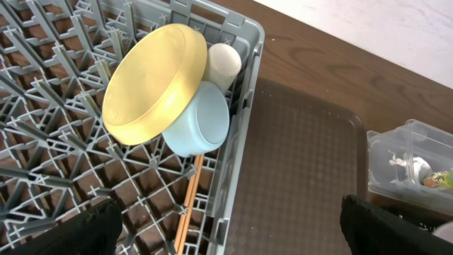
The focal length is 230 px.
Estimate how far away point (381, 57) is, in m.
0.627
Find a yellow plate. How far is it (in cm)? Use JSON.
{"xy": [156, 78], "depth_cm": 27.4}
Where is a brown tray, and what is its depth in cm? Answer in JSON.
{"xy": [302, 169], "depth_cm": 45.2}
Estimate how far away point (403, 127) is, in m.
0.443
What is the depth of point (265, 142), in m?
0.442
